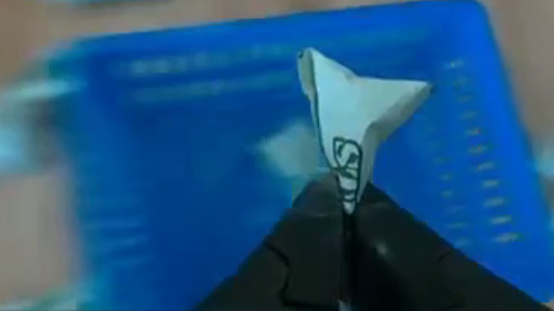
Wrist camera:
Q1. How far from the tips of my gripper is the blue tray seen at x=142, y=191? Use mm. Reply in plain English.
A1. The fingertips are 122mm from the blue tray seen at x=142, y=191.

